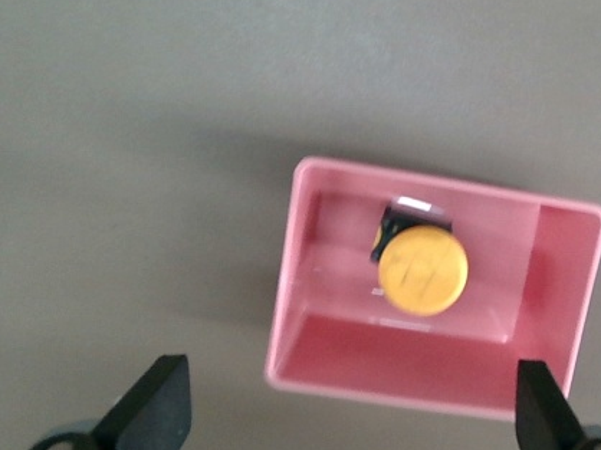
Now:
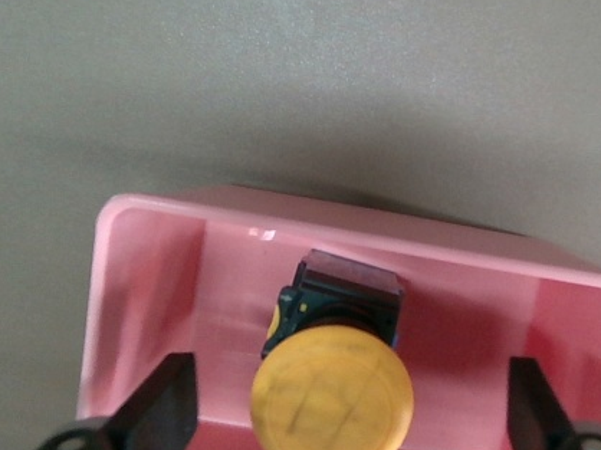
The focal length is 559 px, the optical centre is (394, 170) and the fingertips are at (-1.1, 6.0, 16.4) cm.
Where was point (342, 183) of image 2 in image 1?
[411, 157]
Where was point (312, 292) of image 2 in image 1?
[401, 217]
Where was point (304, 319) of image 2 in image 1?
[397, 234]
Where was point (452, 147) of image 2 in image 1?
[480, 133]
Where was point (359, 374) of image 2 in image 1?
[439, 251]
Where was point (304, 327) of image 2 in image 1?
[403, 230]
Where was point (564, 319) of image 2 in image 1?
[550, 236]
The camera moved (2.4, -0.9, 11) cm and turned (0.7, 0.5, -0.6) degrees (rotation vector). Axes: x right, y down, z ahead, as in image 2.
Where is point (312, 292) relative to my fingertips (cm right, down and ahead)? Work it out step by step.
In image 1: (401, 217)
Lens distortion: small
With the camera's turn undone = (401, 217) rotated by (-0.7, -0.5, 0.6) degrees = (396, 224)
Shift in x = 396 - 312 = 84 px
Pixels from centre = 396 - 394 = 2 px
Depth = (focal length × move right - pixels from centre × move ahead) / shift = (559 × 2.4 - 2 × 11) / 84 = (1341.6 - 22) / 84 = 1319.6 / 84 = 15.7 cm
Right of the camera = (x - centre x) × depth / focal length = (312 - 394) × 15.7 / 559 = -2.3 cm
Down from the camera = (y - centre y) × depth / focal length = (292 - 170) × 15.7 / 559 = 3.4 cm
From the fingertips = (right, down, depth) - fingertips = (-2.3, 3.4, 15.7) - (-1.1, 6.0, 16.4) = (-1.2, -2.6, -0.7) cm
Between the fingers? no
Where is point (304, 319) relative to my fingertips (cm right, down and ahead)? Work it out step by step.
In image 1: (397, 234)
Lens distortion: small
With the camera's turn undone = (397, 234) rotated by (-0.7, -0.5, 0.6) degrees = (391, 241)
Shift in x = 391 - 304 = 87 px
Pixels from centre = 391 - 394 = -3 px
Depth = (focal length × move right - pixels from centre × move ahead) / shift = (559 × 2.4 - (-3) × 11) / 87 = (1341.6 - (-33)) / 87 = 1374.6 / 87 = 15.8 cm
Right of the camera = (x - centre x) × depth / focal length = (304 - 394) × 15.8 / 559 = -2.5 cm
Down from the camera = (y - centre y) × depth / focal length = (319 - 170) × 15.8 / 559 = 4.2 cm
From the fingertips = (right, down, depth) - fingertips = (-2.5, 4.2, 15.8) - (-1.1, 6.0, 16.4) = (-1.4, -1.8, -0.6) cm
Between the fingers? no
